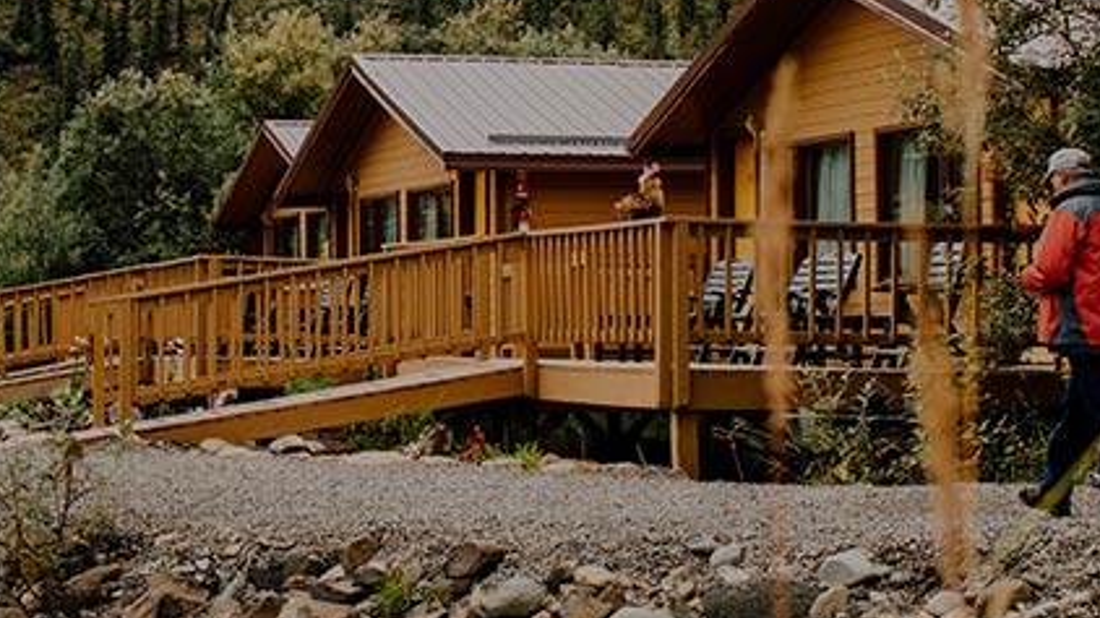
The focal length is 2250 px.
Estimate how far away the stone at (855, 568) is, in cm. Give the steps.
Edges: (816, 573), (884, 567)
Real size ≈ 31.1 cm
Apparent size = √((884 − 816)² + (573 − 567)²) = 68 px
Depth = focal length × real size ÷ apparent size = 2250 × 31.1 ÷ 68 = 1029.0 cm
